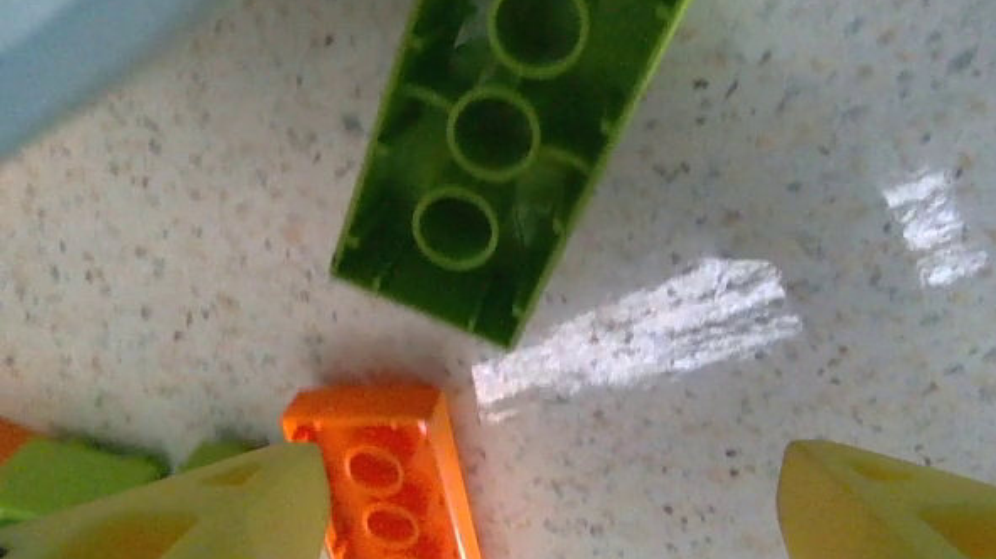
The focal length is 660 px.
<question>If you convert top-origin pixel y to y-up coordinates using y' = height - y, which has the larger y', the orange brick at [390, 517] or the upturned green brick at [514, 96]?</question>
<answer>The upturned green brick.</answer>
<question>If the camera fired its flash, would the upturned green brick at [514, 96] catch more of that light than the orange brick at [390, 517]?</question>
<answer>Yes.</answer>
